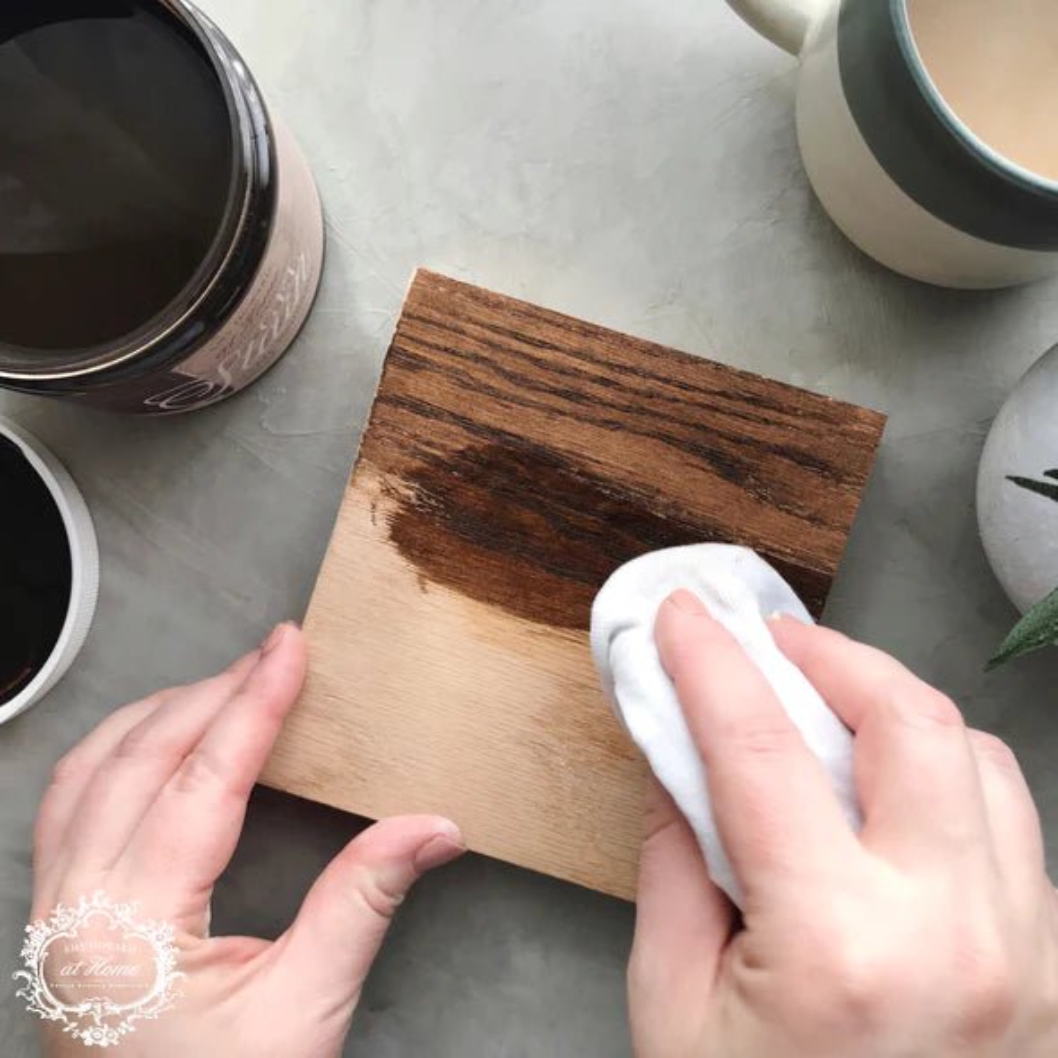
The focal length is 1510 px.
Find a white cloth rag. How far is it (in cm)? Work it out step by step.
Position in the image: (657, 694)
Opposite edges: (657, 551), (739, 906)
Span in the image = sqrt((739 - 657)**2 + (906 - 551)**2) = 364 px
Physical span ~ 8.8 cm
Distance from the camera = focal length * physical span / span in the image = 1510 * 8.8 / 364 = 36.5 cm
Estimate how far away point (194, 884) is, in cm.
40.3
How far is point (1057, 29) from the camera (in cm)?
37.3
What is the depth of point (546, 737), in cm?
40.9
